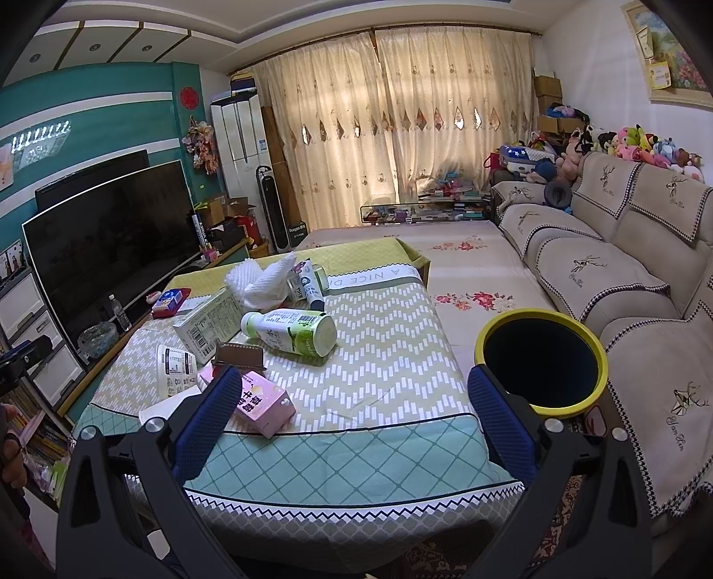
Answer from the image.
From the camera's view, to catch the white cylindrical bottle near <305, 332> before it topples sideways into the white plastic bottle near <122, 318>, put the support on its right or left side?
left
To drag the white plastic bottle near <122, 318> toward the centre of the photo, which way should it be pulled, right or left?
right
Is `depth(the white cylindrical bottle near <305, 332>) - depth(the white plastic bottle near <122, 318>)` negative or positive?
negative
